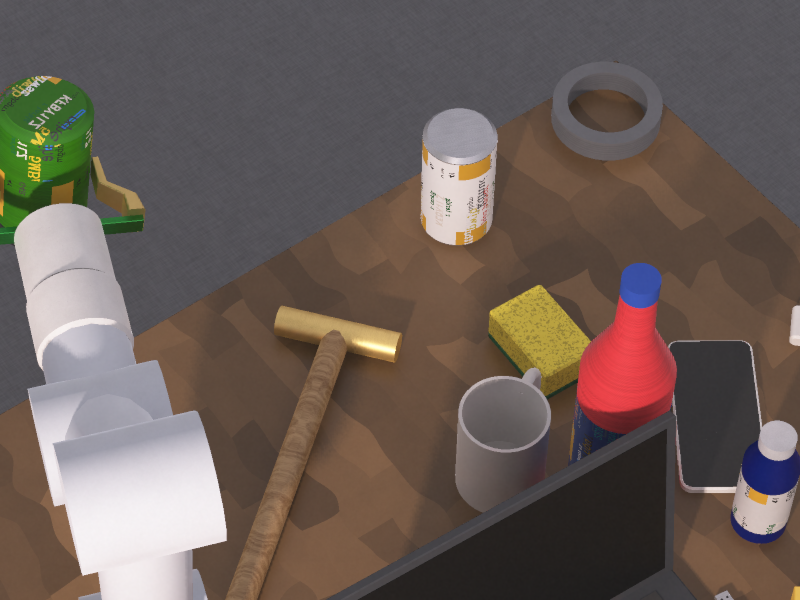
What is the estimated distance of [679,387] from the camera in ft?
6.79

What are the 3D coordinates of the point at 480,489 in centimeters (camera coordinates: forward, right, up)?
(197.5, 6.7, -15.7)

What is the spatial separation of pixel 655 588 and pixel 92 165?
1.907 feet

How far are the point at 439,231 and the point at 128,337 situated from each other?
0.57 metres

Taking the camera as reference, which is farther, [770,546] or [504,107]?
[504,107]

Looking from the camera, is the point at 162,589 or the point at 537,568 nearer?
the point at 162,589

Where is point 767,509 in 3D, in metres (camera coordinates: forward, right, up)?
(1.942, 0.300, -0.171)

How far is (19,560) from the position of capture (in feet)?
6.46

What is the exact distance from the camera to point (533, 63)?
3220 millimetres

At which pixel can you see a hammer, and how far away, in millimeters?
(303,428), 2020 millimeters

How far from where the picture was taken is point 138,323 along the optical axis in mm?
2951

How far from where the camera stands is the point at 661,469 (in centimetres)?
185.3

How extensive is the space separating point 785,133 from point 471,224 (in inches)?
43.53

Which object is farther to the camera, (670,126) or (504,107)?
(504,107)

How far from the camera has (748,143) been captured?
10.292 ft

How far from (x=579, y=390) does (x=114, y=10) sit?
1568 mm

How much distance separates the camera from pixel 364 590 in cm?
172.8

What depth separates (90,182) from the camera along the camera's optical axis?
10.128 ft
